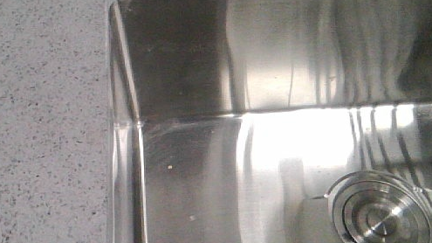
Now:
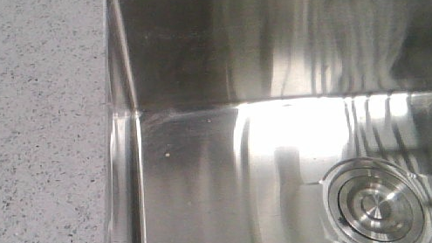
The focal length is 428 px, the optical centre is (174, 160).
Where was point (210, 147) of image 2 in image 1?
[213, 159]
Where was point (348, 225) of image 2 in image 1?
[353, 240]
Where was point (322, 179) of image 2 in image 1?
[327, 193]
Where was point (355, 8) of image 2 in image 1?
[363, 21]
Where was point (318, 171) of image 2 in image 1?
[323, 185]
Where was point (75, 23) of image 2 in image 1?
[76, 42]
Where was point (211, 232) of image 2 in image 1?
out of view
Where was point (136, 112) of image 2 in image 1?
[138, 122]
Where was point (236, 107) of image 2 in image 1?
[240, 118]
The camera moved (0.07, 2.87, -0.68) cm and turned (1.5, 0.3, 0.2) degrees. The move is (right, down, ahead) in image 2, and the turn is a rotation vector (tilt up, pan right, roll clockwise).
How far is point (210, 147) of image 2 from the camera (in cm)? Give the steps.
Match in image 1: (213, 159)
Lens distortion: small
Corrected for the turn = (213, 159) rotated by (-1.5, -0.3, -0.2) degrees = (211, 170)
Disparity in y = 170 - 147 = 23 px
Pixels from centre = 170 - 160 = 10 px
Depth = (focal length × move down - pixels from centre × move ahead) / disparity = (428 × 2.87 - 10 × (-0.68)) / 23 = (1228.36 - (-6.8)) / 23 = 1235.16 / 23 = 53.7 cm
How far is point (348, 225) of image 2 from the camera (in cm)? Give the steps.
Match in image 1: (353, 240)
Lens distortion: small
Corrected for the turn = (353, 240) rotated by (-1.5, -0.3, -0.2) degrees = (352, 251)
Disparity in y = 251 - 225 = 26 px
Pixels from centre = 251 - 160 = 91 px
Depth = (focal length × move down - pixels from centre × move ahead) / disparity = (428 × 2.87 - 91 × (-0.68)) / 26 = (1228.36 - (-61.88)) / 26 = 1290.24 / 26 = 49.6 cm
